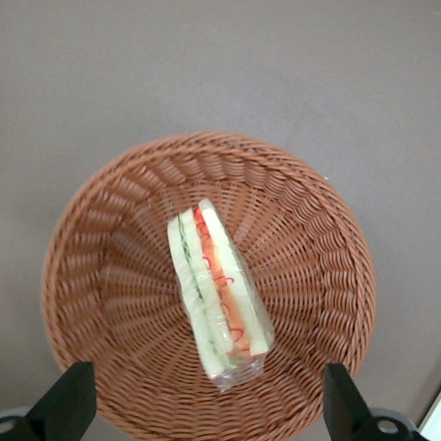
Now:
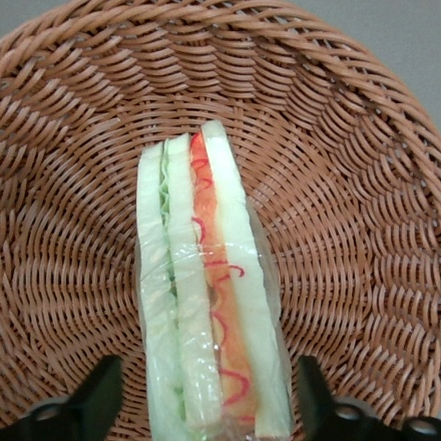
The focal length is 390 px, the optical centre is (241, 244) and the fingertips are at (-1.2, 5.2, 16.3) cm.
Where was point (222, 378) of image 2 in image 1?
[231, 331]
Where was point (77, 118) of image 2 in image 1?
[126, 211]
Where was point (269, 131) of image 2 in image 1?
[238, 195]
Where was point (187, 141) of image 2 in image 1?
[192, 213]
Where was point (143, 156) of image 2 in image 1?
[169, 226]
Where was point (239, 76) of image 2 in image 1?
[213, 170]
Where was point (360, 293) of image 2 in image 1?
[315, 279]
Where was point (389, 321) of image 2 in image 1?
[335, 293]
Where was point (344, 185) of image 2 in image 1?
[290, 216]
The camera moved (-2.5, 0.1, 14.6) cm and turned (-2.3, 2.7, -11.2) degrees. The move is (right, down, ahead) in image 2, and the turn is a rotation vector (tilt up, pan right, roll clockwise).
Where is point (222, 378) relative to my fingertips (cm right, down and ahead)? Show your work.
In image 1: (231, 331)
Lens distortion: small
Corrected for the turn = (231, 331) rotated by (2.3, -2.7, 11.2) degrees = (198, 310)
Parallax in y = 310 − 378 = -68 px
Pixels from centre = 310 − 244 = 66 px
Depth = (focal length × move down − pixels from centre × move ahead) ÷ parallax = (390 × 0.1 − 66 × 14.6) ÷ (-68) = (39 − 963.6) ÷ (-68) = -924.6 ÷ (-68) = 13.6 cm
Right of the camera = (x − centre x) × depth ÷ focal length = (222 − 241) × 13.6 ÷ 390 = -0.7 cm
Down from the camera = (y − centre y) × depth ÷ focal length = (378 − 244) × 13.6 ÷ 390 = 4.7 cm
Offset = (right, down, depth) − fingertips = (-0.7, 4.7, 13.6) − (-1.2, 5.2, 16.3) = (0.5, -0.5, -2.7) cm
Would closing now pinch that exact spot? maybe
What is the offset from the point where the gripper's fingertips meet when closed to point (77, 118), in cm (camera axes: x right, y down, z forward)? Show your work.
In image 1: (126, 211)
Lens distortion: small
Corrected for the turn = (126, 211) rotated by (2.3, -2.7, 11.2) degrees = (116, 171)
Parallax in y = 171 − 118 = 53 px
Pixels from centre = 171 − 244 = -73 px
Depth = (focal length × move down − pixels from centre × move ahead) ÷ parallax = (390 × 0.1 − (-73) × 14.6) ÷ 53 = (39 − (-1065.8)) ÷ 53 = 1104.8 ÷ 53 = 20.8 cm
Right of the camera = (x − centre x) × depth ÷ focal length = (77 − 241) × 20.8 ÷ 390 = -8.7 cm
Down from the camera = (y − centre y) × depth ÷ focal length = (118 − 244) × 20.8 ÷ 390 = -6.7 cm
Offset = (right, down, depth) − fingertips = (-8.7, -6.7, 20.8) − (-1.2, 5.2, 16.3) = (-7.5, -11.9, 4.5) cm
Would closing now pinch that exact spot? no
